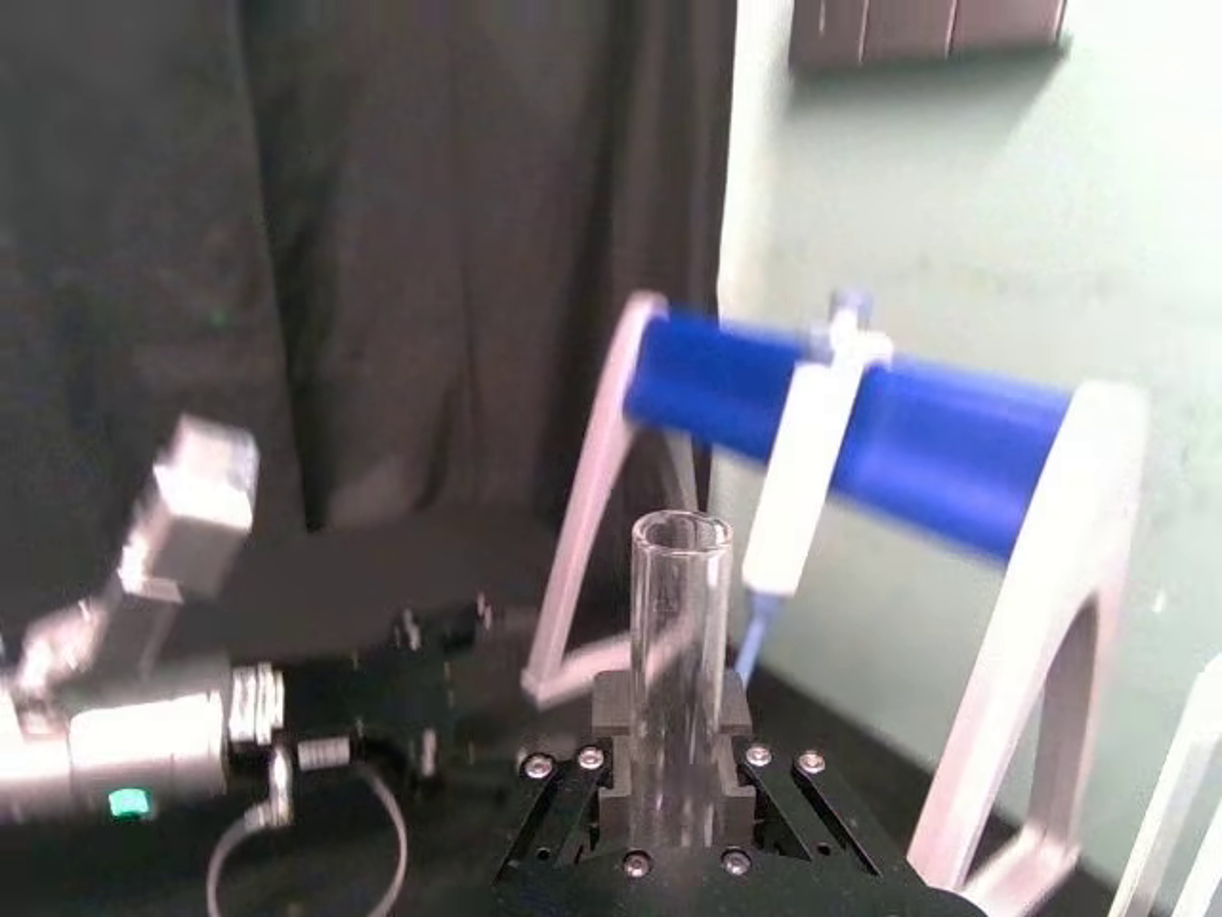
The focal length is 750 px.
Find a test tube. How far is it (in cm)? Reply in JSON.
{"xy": [673, 677], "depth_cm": 13.8}
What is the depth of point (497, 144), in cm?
73.1
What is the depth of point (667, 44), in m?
0.762
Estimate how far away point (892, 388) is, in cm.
34.2
